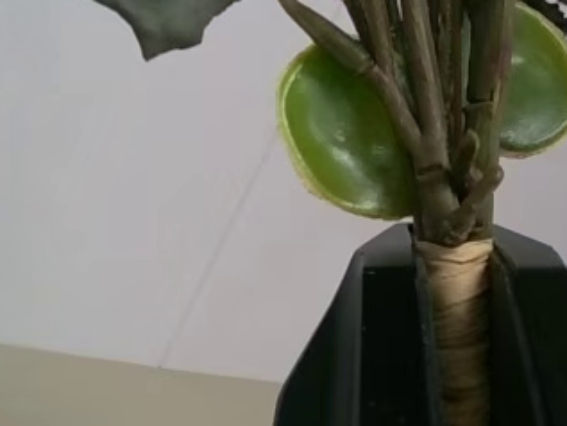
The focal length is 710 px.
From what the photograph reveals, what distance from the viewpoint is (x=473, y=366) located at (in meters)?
0.084

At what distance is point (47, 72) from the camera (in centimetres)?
48.9

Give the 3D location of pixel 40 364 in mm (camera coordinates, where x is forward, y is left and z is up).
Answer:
(561, 181, -114)

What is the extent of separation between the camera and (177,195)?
574 mm

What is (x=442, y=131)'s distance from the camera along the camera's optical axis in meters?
0.085

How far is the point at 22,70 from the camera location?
0.481 m

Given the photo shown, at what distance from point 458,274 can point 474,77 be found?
25 mm

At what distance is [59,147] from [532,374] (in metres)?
0.483

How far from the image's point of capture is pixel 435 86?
8.5cm

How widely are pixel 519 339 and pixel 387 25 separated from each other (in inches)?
1.67

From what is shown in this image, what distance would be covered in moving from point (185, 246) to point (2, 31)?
0.215m

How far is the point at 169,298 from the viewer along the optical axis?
0.608 metres

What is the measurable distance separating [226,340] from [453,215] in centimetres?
58.9

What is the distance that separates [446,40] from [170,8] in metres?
0.036

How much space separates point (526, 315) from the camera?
7.1cm

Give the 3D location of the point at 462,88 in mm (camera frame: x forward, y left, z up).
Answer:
(87, -23, 16)

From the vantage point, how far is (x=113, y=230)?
1.825 feet

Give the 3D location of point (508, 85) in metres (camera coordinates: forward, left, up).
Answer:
(0.091, -0.030, 0.017)
